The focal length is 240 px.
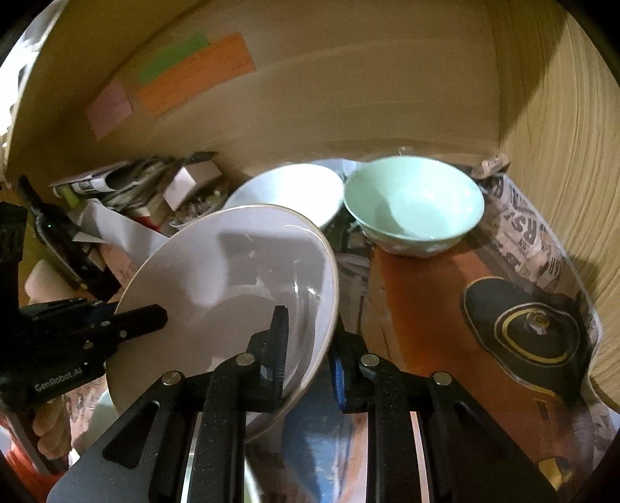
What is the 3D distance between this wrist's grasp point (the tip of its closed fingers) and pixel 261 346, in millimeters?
44

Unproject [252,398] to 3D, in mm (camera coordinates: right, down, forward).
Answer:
(-16, 45, 64)

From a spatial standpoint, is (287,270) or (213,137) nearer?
(287,270)

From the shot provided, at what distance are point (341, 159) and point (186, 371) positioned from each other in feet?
1.010

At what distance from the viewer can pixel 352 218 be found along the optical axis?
0.912 feet

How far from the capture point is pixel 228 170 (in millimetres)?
361

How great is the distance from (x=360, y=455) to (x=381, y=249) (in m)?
0.190

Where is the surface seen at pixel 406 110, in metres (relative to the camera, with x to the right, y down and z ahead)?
(0.131, -0.183, 0.241)

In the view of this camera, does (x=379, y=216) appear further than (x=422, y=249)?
Yes

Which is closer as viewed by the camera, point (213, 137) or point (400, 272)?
point (400, 272)

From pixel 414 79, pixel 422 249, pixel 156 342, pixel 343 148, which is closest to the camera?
pixel 156 342

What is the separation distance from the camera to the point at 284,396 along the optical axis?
0.075m

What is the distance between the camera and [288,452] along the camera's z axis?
12.3cm

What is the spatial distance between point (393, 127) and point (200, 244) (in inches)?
10.59

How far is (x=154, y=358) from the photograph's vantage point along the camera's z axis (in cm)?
13.2

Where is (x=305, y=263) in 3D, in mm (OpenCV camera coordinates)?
(1, 5, 142)

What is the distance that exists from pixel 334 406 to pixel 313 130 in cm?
31.4

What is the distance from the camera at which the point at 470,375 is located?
0.121 m

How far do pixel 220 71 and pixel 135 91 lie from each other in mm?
173

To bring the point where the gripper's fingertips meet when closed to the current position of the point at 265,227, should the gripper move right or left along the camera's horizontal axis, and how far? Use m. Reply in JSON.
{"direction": "left", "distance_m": 0.026}

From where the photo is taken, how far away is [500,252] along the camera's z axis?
18.4cm

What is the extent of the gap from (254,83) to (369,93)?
150 millimetres

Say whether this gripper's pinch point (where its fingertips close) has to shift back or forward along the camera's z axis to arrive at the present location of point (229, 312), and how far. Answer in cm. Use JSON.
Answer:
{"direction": "forward", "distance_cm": 4.0}

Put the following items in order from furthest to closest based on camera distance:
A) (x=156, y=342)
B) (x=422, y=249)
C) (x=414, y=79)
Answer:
1. (x=414, y=79)
2. (x=422, y=249)
3. (x=156, y=342)

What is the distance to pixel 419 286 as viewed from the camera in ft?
0.635

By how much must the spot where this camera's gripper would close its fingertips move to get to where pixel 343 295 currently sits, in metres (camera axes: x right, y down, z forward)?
(0.036, -0.001, 0.083)

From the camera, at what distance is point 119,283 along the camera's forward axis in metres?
0.332
